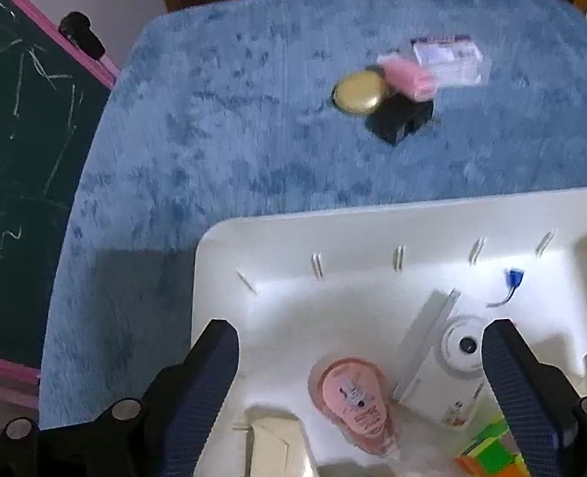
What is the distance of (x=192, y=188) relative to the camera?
0.361 meters

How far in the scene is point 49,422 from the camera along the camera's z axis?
0.929 feet

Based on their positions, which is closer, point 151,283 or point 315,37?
point 151,283

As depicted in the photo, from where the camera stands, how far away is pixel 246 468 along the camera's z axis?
232 millimetres

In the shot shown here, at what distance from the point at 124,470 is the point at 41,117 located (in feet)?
1.921

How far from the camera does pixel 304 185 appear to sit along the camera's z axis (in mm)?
344

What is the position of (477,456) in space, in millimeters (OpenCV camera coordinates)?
(96, 122, 184)

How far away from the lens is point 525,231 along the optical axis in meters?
0.251

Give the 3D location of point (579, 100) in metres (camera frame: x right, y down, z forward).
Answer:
(0.305, -0.150, 0.342)

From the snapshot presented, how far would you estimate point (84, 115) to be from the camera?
568 millimetres

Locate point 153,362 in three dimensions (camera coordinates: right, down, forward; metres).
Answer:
(-0.111, 0.096, 0.295)

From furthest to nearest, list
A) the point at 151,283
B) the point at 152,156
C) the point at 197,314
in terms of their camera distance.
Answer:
1. the point at 152,156
2. the point at 151,283
3. the point at 197,314

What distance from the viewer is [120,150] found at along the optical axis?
0.401 metres

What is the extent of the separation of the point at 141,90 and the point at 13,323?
0.327 m

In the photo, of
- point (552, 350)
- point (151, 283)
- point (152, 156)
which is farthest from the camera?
point (152, 156)

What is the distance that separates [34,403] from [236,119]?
0.427 metres

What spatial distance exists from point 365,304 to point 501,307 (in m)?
0.102

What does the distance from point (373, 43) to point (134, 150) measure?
0.287 meters

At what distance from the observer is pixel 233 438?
23.2 cm

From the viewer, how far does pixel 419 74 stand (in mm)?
309

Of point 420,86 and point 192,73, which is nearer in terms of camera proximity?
point 420,86

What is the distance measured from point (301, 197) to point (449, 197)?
0.405 feet

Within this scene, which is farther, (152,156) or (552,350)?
(152,156)
